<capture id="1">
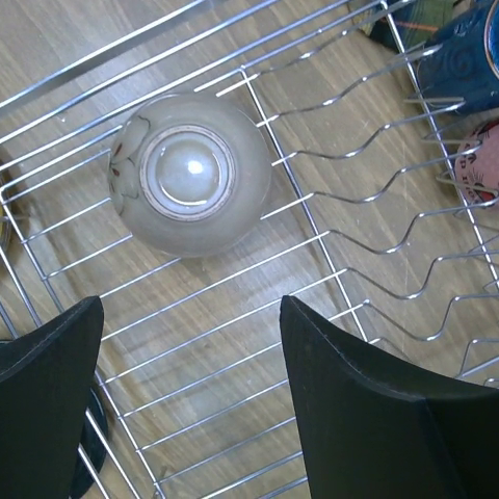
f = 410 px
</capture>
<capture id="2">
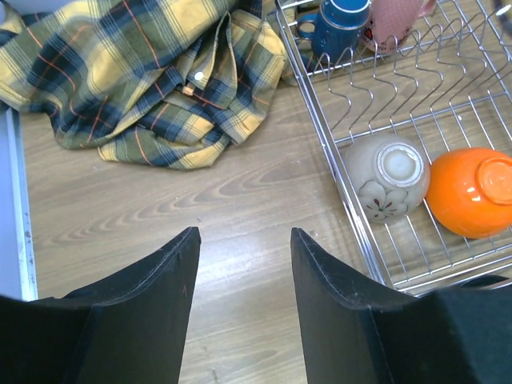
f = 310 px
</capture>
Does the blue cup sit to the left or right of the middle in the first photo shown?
right

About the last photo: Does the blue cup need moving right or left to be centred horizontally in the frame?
left

